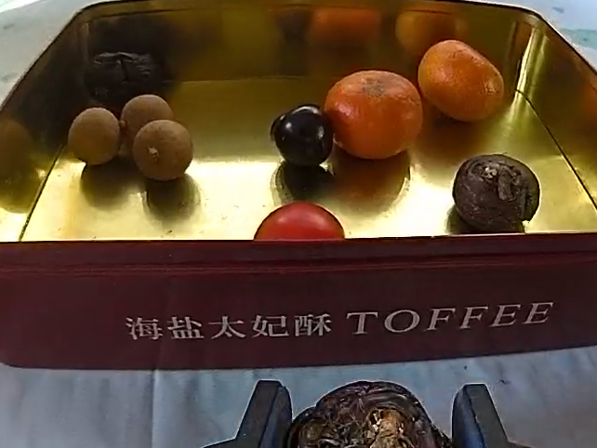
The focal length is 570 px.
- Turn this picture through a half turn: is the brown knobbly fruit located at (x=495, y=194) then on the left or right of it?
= left
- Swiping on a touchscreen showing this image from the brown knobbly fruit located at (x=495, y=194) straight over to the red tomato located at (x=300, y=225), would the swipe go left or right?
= left
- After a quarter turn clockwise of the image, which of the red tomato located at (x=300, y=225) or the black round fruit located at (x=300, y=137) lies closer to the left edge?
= the red tomato
